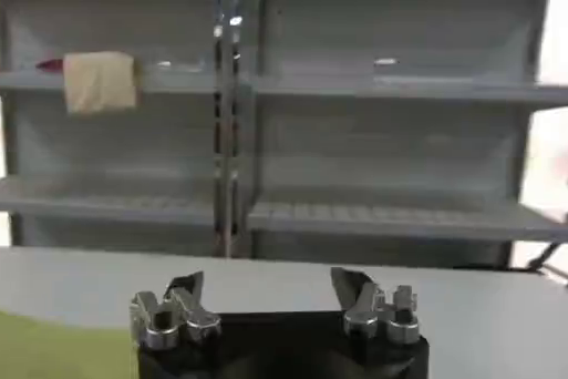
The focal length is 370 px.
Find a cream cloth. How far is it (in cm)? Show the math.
Position in the image: (99, 73)
Opposite edges: (64, 84), (134, 80)
Apparent span = sqrt((134 - 64)^2 + (84 - 80)^2) = 70 px
Real span: about 19.6 cm
Distance = focal length * real span / apparent span = 370 * 19.6 / 70 = 103.6 cm
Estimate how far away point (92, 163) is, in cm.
143.3
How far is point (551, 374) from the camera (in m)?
0.35
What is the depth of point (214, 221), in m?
1.03
